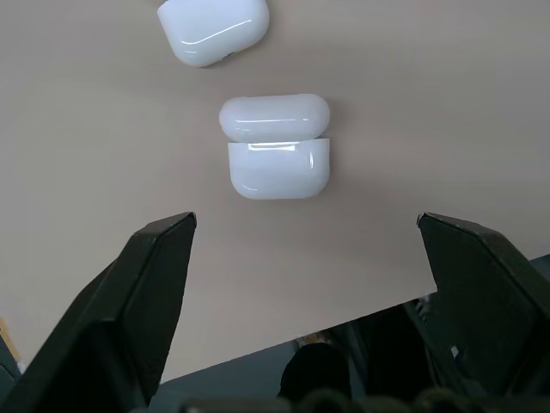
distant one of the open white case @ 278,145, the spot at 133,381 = the open white case @ 278,145
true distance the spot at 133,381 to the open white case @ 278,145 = 108 mm
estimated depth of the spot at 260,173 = 152 mm
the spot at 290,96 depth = 145 mm
